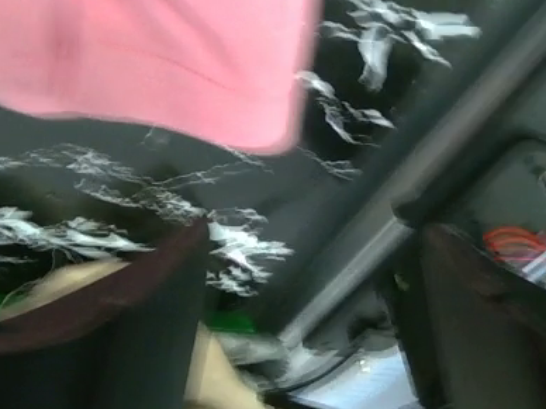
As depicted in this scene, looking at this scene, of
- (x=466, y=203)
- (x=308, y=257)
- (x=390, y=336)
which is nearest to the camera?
(x=466, y=203)

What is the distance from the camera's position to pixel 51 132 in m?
0.19

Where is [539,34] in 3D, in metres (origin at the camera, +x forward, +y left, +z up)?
(0.181, -0.094, 0.060)

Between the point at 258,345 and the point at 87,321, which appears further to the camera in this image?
the point at 258,345

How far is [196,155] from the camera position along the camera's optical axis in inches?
8.28

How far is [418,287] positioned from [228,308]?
10.4cm

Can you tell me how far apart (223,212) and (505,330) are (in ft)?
0.56

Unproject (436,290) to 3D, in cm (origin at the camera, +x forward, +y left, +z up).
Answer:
(12.5, -3.8, -2.0)

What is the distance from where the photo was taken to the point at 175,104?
0.19m

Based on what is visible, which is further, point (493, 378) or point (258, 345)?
point (258, 345)

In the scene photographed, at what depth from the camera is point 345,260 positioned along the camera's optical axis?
28.6 cm

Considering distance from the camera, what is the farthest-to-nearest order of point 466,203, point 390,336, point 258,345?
point 390,336 → point 258,345 → point 466,203

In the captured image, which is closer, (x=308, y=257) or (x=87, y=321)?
(x=87, y=321)

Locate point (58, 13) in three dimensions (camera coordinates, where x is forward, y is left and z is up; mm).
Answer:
(156, 60, 54)

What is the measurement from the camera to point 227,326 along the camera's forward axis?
11.91 inches

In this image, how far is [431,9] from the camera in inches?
6.60

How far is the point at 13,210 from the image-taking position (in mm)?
224

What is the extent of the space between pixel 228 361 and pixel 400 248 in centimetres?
10.8

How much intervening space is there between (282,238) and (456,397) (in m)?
0.16

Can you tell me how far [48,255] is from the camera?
249mm

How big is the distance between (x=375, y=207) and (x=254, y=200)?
0.06 m

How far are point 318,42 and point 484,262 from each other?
0.316 feet

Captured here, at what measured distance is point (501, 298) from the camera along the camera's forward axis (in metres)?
0.09
